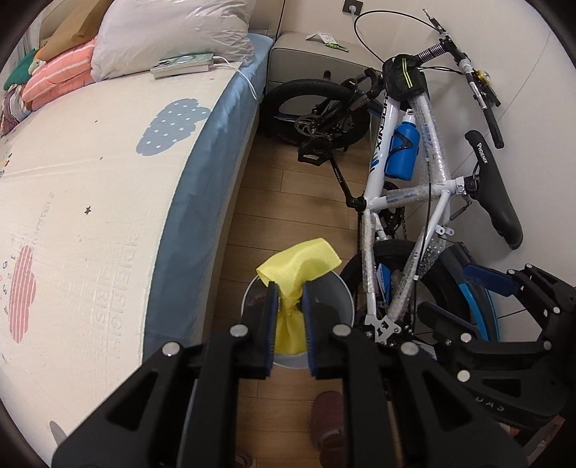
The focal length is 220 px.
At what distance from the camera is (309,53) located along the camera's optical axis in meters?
0.58

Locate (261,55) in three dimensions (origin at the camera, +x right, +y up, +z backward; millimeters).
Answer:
(-87, 556, -520)

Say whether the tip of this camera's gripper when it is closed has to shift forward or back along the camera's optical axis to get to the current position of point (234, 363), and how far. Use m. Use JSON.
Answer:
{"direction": "back", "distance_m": 0.069}

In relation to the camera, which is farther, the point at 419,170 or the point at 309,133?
the point at 309,133

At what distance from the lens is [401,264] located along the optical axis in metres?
0.46

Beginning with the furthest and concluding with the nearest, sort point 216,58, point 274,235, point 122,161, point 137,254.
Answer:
1. point 274,235
2. point 216,58
3. point 122,161
4. point 137,254

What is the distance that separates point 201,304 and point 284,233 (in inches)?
18.37

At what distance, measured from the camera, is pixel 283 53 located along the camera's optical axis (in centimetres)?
58.3

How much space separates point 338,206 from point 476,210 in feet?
1.79

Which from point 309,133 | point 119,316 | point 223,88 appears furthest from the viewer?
point 309,133

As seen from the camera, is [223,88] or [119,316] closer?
[119,316]

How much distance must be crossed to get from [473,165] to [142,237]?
658mm

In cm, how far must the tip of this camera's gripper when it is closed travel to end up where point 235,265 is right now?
59.7

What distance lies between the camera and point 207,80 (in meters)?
0.36

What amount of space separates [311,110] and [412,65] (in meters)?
0.47

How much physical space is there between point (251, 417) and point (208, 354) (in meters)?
0.67

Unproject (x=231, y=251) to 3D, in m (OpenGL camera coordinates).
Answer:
(-0.192, -0.058, -0.716)

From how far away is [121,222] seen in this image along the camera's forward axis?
199 mm

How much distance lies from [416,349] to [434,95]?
79.0 centimetres

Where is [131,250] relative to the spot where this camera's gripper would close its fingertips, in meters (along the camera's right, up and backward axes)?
(-0.164, 0.017, -0.057)

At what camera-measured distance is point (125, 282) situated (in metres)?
0.17

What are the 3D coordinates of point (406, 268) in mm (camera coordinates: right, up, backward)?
(228, -67, -381)

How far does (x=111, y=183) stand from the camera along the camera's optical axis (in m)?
0.22

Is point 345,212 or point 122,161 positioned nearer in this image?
point 122,161

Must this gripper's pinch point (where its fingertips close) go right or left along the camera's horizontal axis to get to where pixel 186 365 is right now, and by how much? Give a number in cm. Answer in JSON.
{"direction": "left", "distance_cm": 3.6}

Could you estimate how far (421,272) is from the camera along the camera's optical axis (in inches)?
15.09

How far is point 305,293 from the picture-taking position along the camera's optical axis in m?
0.10
